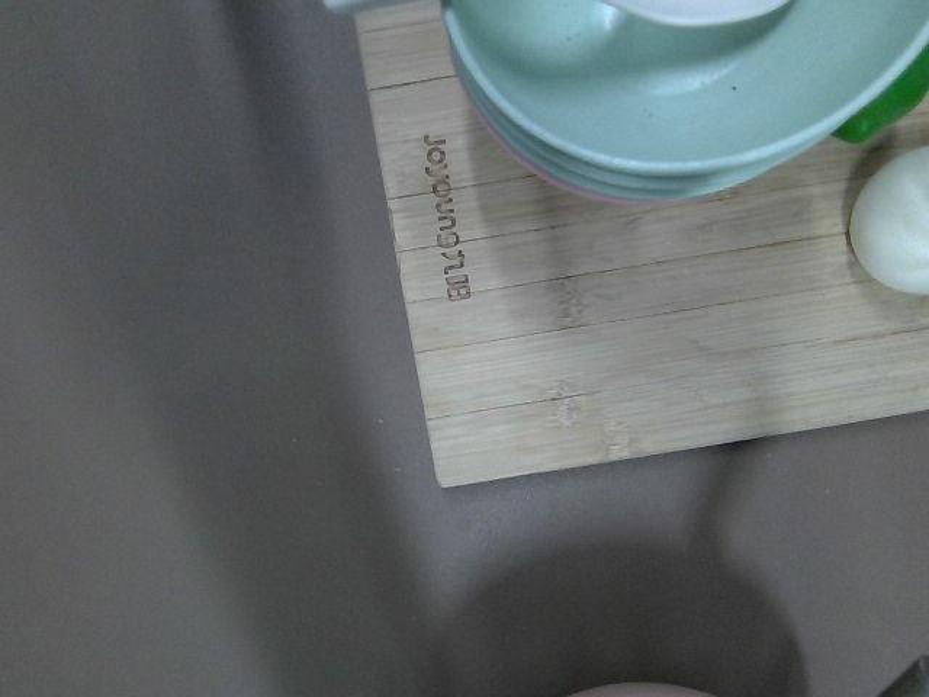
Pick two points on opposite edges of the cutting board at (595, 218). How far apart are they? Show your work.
Physical span: about 20.5 cm
Endpoints: (396, 251), (872, 173)
Span in pixels = sqrt((872 - 396)^2 + (251 - 173)^2) = 482 px
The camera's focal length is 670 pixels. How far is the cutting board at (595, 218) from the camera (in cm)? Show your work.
Depth = focal length * physical span / span in pixels = 670 * 20.5 / 482 = 28.5 cm
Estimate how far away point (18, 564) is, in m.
0.328
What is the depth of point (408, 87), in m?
0.278
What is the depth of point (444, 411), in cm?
30.0
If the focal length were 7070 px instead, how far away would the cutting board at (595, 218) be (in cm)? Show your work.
Depth = focal length * physical span / span in pixels = 7070 * 20.5 / 482 = 300.7 cm
